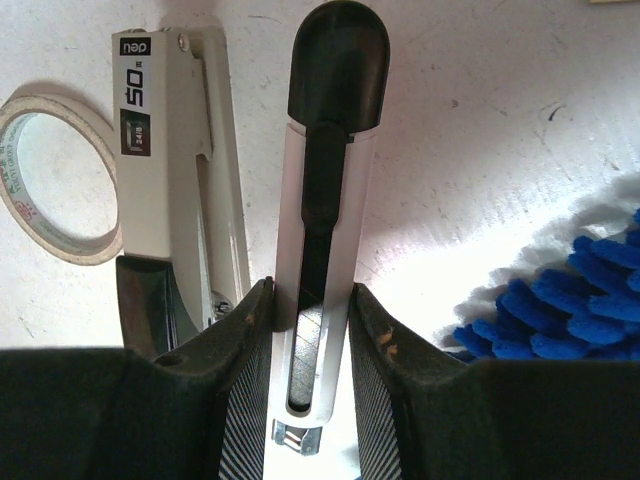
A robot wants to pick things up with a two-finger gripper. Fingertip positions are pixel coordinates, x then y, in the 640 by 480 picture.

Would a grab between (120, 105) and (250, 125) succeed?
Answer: Yes

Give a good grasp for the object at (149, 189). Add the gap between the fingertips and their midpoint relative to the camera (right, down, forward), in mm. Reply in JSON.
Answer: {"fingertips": [[116, 218], [250, 225]], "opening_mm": 68, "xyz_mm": [-60, -10, 169]}

